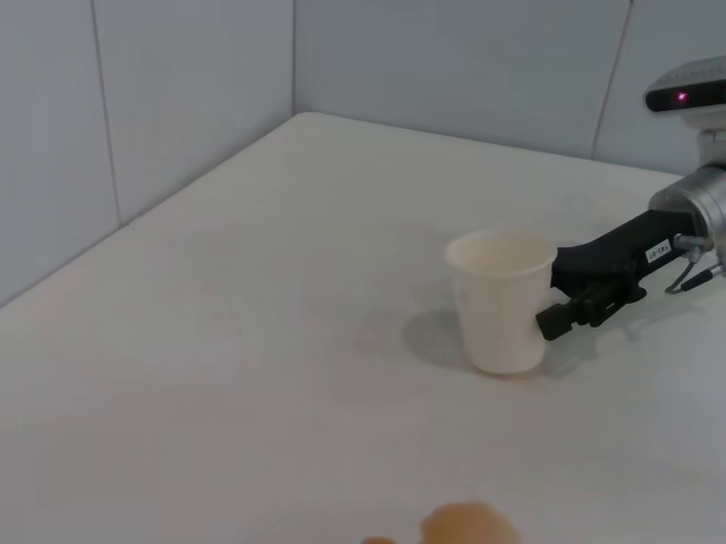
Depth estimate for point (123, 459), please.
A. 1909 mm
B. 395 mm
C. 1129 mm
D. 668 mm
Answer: B.
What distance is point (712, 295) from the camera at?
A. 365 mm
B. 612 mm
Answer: B.
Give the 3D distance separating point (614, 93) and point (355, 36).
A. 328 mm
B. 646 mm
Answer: A.
